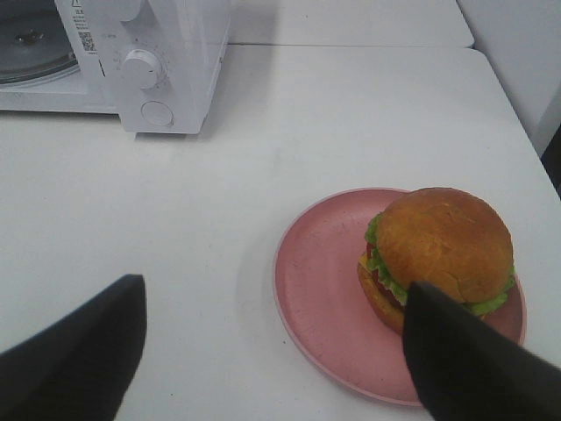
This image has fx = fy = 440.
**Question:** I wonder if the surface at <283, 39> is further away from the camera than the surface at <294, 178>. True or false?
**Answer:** true

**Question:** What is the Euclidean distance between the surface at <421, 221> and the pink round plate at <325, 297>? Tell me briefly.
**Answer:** ~11.2 cm

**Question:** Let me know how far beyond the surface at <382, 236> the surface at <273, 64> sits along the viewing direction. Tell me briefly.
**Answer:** Around 33.7 cm, I think.

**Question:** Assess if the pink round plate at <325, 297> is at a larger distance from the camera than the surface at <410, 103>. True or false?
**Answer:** false

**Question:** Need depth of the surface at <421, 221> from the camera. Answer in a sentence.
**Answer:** I'd say 30.7 cm.

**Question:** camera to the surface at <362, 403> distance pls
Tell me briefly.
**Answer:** About 32.6 cm.

